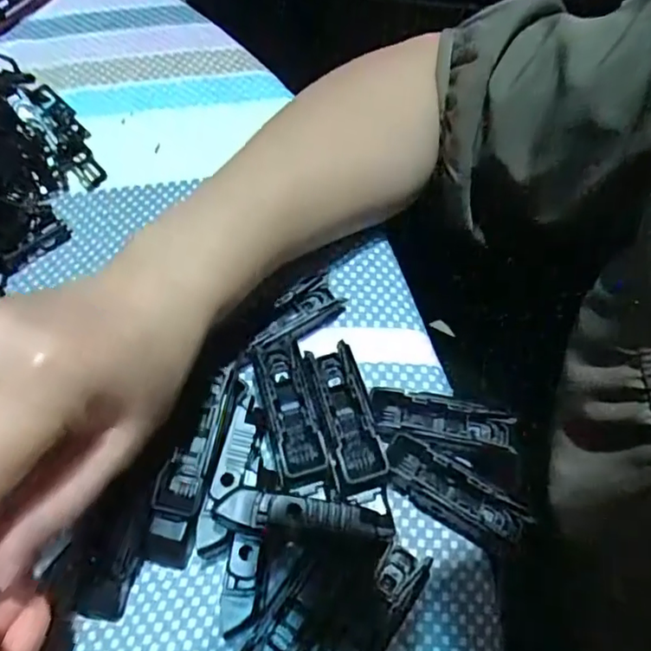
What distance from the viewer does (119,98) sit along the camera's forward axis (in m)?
0.368

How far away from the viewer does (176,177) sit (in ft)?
1.105

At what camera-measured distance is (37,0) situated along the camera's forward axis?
0.414 m

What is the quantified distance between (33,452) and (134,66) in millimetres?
304

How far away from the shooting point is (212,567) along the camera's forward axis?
23.9 centimetres

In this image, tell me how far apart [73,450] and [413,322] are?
0.169 meters

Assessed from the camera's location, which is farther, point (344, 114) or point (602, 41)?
point (344, 114)

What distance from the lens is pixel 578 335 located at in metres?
0.274

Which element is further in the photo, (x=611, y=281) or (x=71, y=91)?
(x=71, y=91)

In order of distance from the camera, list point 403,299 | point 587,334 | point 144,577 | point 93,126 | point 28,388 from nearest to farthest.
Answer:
1. point 28,388
2. point 144,577
3. point 587,334
4. point 403,299
5. point 93,126

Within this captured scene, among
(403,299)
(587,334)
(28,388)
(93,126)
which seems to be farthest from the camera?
(93,126)

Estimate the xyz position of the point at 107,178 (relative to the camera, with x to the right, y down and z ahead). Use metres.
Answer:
(-0.129, -0.087, 0.339)

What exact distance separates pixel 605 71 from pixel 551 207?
66mm

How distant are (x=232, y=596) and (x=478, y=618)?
97mm

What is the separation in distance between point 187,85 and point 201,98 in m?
0.015

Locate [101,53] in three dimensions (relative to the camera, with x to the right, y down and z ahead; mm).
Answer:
(-151, -184, 387)

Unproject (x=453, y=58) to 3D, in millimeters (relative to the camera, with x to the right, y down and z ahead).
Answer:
(64, -134, 287)

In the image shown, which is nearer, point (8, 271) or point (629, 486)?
point (629, 486)

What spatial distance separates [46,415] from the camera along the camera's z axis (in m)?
0.164

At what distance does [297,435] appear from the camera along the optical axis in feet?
0.817

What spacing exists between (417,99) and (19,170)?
0.730 ft

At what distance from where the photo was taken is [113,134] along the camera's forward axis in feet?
1.162

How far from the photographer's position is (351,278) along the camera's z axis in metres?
0.300
